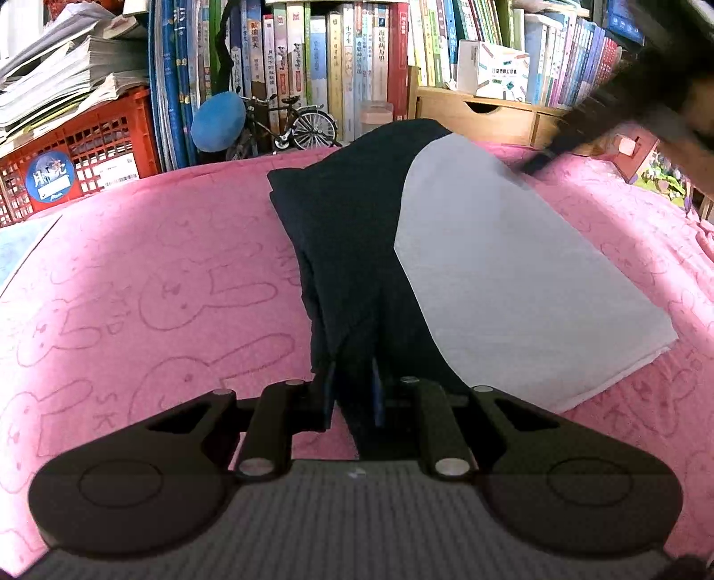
What's the depth to the blue ball at 217,121? I need it in centimeters.
Approximately 32.0 centimetres.
camera to the pink bunny-print blanket at 147,285 distance pls
I need it in centimeters.
Approximately 22.2 centimetres.
please estimate depth for pixel 292,468
I need it in centimeters.
Approximately 5.9 centimetres.
How far from the camera would you say pixel 467,51 is? I need it in centimeters.
Approximately 39.8 centimetres.
Estimate the distance between the camera and pixel 347,91. I need it in centimeters.
Approximately 41.7 centimetres.
Of the wooden drawer box at 482,116 and pixel 227,160, which has the smaller depth?
Pixel 227,160.
